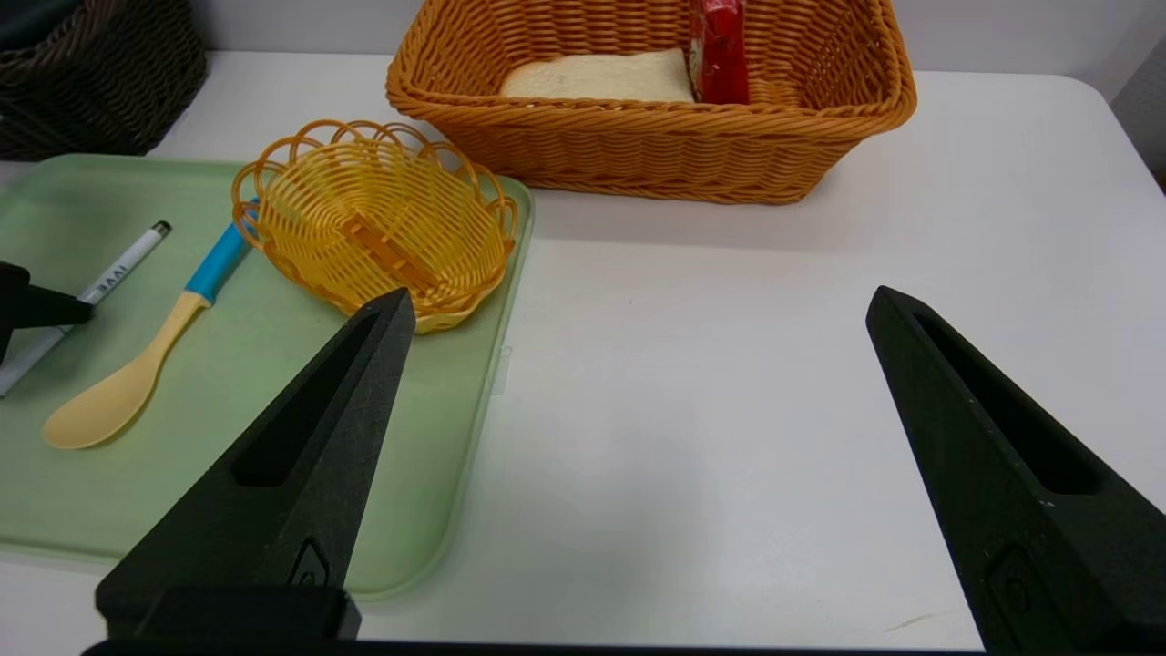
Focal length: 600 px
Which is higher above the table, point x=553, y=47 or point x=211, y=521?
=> Point x=211, y=521
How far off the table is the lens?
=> Roughly 26.9 centimetres
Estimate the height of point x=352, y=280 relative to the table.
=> Roughly 1.7 centimetres
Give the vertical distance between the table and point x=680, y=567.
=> Roughly 0.0 centimetres
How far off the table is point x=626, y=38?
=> Roughly 3.8 centimetres
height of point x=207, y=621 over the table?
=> Roughly 20.5 centimetres
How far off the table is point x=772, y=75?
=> Roughly 2.1 centimetres
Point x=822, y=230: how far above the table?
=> Roughly 0.0 centimetres
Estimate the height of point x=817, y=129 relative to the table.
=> Roughly 8.4 centimetres
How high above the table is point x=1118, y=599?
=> Roughly 20.0 centimetres
